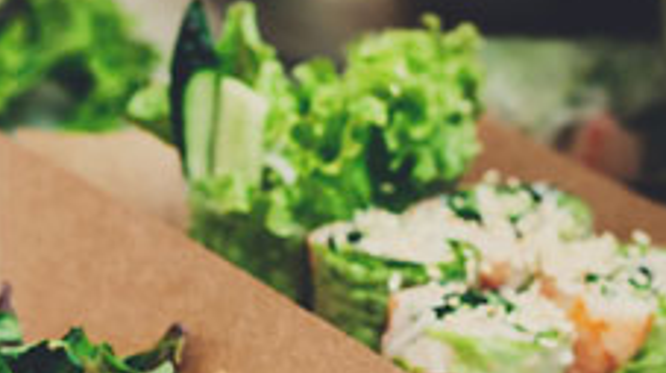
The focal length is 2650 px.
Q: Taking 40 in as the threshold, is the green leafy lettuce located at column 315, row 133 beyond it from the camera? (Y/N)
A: N
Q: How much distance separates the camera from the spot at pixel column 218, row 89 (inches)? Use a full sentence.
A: Looking through the camera, the spot at pixel column 218, row 89 is about 24.0 in away.
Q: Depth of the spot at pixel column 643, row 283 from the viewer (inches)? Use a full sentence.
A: Seen from the camera, the spot at pixel column 643, row 283 lies at a depth of 21.6 in.
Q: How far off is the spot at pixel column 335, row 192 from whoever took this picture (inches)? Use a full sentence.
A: The spot at pixel column 335, row 192 sits 23.6 in from the camera.
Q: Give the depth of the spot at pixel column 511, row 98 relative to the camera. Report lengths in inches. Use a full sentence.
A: The camera sees the spot at pixel column 511, row 98 at a depth of 26.4 in.
